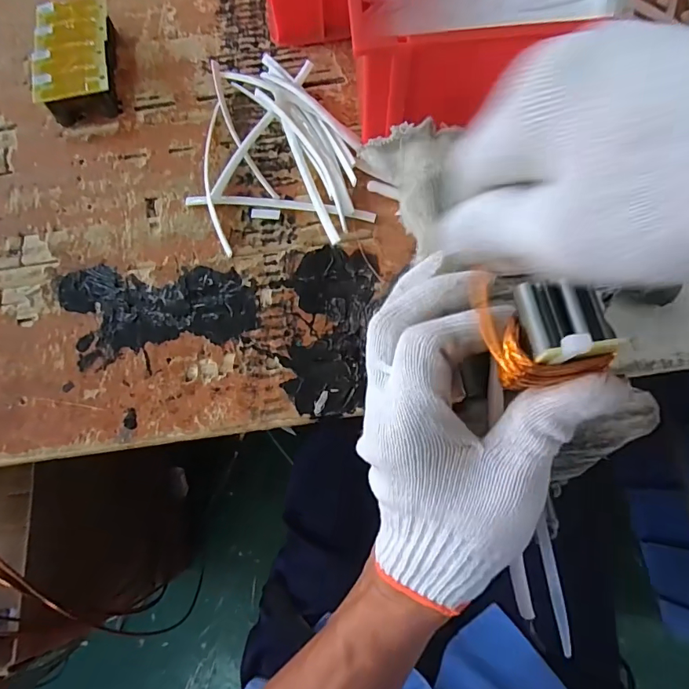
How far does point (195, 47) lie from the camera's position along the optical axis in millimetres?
484

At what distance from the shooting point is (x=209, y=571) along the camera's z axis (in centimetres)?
104.8

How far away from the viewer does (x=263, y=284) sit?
393 mm

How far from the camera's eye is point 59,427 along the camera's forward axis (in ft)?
1.183

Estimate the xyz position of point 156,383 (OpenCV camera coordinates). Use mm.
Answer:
(-156, 32, 369)

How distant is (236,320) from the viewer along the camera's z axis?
383 mm

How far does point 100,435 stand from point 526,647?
0.421m

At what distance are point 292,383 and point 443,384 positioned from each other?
18.6cm

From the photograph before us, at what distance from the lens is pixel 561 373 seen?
0.186m

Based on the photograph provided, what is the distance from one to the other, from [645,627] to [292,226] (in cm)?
119.2

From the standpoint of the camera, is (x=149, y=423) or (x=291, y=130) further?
(x=291, y=130)

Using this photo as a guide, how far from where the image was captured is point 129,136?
0.449 m

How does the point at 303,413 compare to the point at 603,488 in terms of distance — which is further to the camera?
the point at 603,488

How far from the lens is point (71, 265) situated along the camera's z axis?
40.1 centimetres

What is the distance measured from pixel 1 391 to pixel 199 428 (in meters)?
0.176

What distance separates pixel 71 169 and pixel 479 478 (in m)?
0.468

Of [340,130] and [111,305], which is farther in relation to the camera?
[340,130]

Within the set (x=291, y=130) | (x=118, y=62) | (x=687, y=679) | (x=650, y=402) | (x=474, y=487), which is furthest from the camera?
(x=687, y=679)

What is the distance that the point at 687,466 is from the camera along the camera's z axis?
87.5cm

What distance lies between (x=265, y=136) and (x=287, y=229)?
0.371 feet

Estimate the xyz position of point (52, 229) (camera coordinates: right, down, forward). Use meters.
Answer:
(-0.274, -0.108, 0.413)

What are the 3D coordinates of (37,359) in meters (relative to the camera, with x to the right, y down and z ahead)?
(-0.263, 0.012, 0.377)

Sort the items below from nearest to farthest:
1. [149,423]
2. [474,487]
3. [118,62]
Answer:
1. [474,487]
2. [149,423]
3. [118,62]
